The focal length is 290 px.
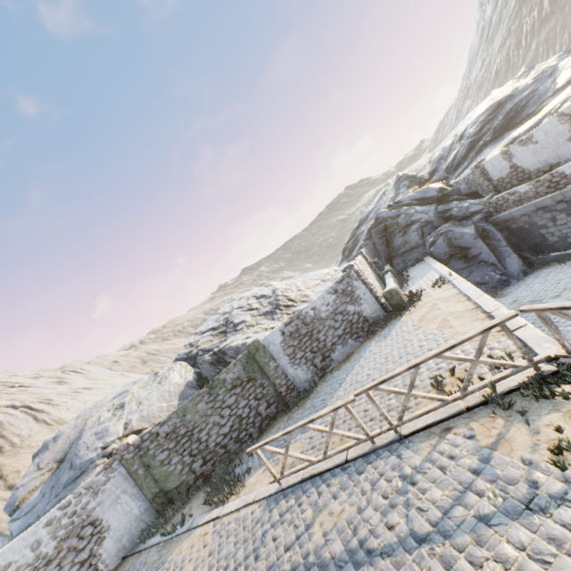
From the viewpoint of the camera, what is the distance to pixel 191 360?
63.3 ft

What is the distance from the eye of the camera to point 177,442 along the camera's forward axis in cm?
1138

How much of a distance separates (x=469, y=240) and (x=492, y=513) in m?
17.0

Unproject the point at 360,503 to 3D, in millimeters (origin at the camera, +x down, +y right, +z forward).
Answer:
(4053, 1401, 5305)

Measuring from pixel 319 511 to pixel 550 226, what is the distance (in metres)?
17.2

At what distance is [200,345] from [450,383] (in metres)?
16.7

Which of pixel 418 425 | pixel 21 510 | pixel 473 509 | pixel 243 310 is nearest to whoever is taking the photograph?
pixel 473 509

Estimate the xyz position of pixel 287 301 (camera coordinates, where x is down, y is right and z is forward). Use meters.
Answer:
(1.14, 0.16, 20.89)

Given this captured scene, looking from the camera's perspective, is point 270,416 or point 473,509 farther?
point 270,416

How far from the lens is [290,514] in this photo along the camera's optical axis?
20.8ft

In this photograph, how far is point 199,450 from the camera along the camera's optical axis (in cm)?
1146

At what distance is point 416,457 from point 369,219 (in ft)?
88.7

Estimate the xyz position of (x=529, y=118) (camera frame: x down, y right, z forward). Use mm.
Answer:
(-12845, 18736, 21922)

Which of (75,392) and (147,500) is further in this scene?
(75,392)

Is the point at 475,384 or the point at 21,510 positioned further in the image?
the point at 21,510

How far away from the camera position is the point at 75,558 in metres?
9.78

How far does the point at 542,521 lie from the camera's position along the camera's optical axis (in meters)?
3.33

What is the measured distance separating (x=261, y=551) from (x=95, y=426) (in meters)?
11.9

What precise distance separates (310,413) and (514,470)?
6.99 meters

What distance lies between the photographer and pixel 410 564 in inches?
152

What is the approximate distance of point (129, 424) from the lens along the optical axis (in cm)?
1282

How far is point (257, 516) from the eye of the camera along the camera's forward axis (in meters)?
7.09

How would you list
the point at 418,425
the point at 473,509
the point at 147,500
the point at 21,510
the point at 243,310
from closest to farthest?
the point at 473,509 → the point at 418,425 → the point at 147,500 → the point at 21,510 → the point at 243,310
